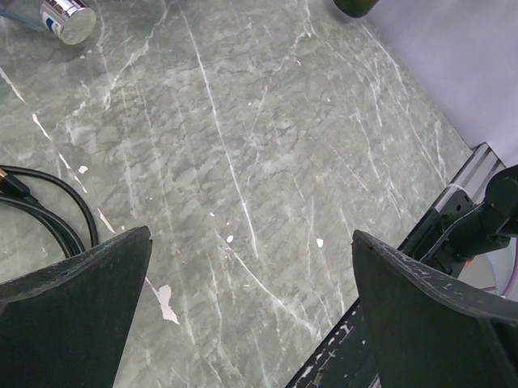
Measured at the fingertips, my distance to the bottle at <61, 16> is 23 cm.
